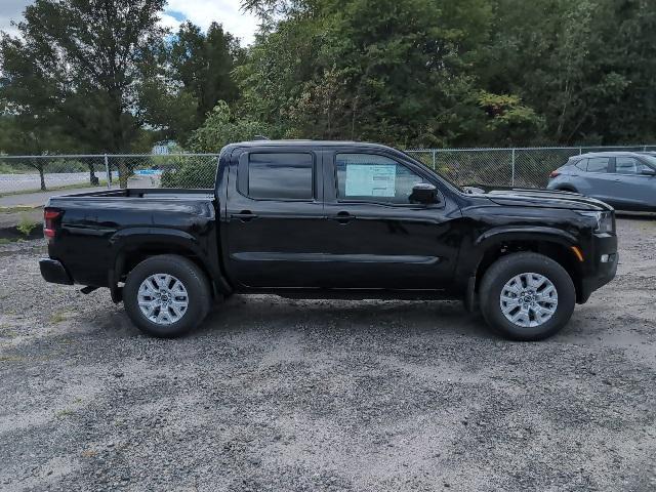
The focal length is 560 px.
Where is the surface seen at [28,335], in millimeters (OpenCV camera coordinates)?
(-2910, 870, 5449)

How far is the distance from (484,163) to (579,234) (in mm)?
11652

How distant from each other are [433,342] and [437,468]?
2.05 m

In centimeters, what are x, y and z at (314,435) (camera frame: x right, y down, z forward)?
(-8, 116, 344)

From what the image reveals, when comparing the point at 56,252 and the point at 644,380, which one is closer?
the point at 644,380

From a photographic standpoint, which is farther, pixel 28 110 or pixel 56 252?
pixel 28 110

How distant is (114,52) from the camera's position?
1188 inches

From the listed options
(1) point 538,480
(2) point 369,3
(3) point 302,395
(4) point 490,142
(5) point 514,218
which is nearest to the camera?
(1) point 538,480

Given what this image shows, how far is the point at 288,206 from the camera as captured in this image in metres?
5.20

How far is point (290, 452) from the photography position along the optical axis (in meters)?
3.24

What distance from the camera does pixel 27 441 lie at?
3426 millimetres

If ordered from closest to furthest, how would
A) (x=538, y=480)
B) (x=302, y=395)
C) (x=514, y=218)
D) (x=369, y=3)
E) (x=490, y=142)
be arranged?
(x=538, y=480) < (x=302, y=395) < (x=514, y=218) < (x=369, y=3) < (x=490, y=142)

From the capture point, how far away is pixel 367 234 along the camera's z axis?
5.12 metres

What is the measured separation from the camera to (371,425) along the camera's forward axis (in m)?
3.53

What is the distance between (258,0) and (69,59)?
15.3 metres

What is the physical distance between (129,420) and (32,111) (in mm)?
30846

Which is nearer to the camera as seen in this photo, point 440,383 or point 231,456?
point 231,456

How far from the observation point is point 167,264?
5.20m

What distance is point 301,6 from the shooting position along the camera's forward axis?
65.1 ft

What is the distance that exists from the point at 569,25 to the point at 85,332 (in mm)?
20251

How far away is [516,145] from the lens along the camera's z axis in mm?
21469

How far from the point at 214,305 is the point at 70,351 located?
1.49m

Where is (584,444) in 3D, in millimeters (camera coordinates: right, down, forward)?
(1495, 1155, 3270)
